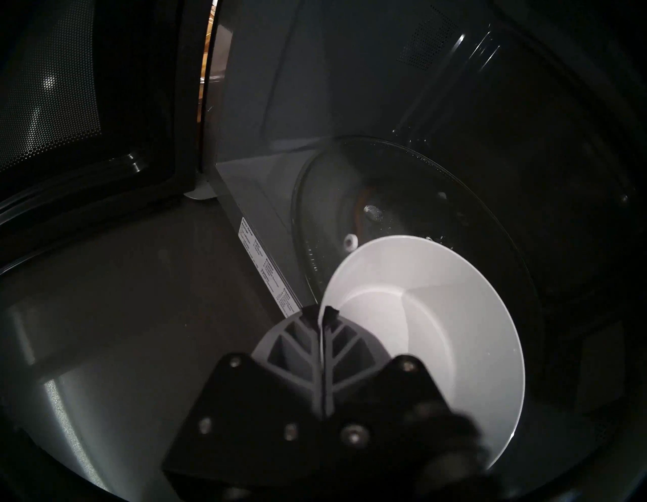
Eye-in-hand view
**Question:** Say the depth of the point at [190, 256]. A rough figure will do.
**Answer:** 203 millimeters

**Question:** The small white bowl at pixel [438, 315] further away than the point at [163, 215]? (yes/no)
**Answer:** no

**Question:** Estimate the real-world distance between the point at [174, 368] and the small white bowl at pixel [438, 315]. A rough figure will do.
**Answer:** 186 millimeters

